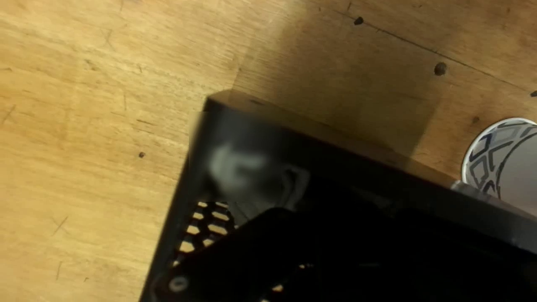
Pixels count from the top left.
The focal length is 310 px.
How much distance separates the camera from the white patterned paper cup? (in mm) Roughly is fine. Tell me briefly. Depth: 211 millimeters.
